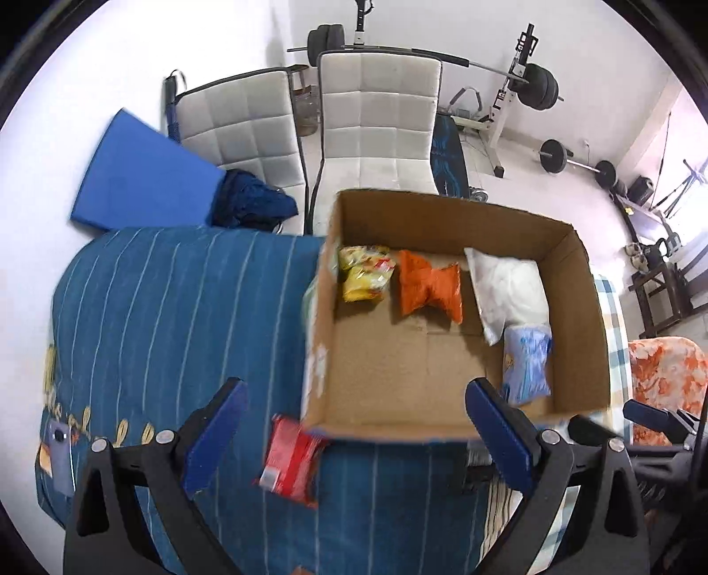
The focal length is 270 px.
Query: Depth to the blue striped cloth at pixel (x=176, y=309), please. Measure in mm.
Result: 341 millimeters
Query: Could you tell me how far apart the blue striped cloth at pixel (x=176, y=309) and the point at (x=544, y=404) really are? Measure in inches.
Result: 21.7 inches
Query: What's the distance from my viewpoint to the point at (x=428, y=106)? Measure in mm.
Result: 720 millimeters
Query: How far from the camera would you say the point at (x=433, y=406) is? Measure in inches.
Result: 12.0 inches
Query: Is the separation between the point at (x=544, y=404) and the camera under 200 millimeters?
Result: no
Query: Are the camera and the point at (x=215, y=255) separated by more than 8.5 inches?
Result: yes
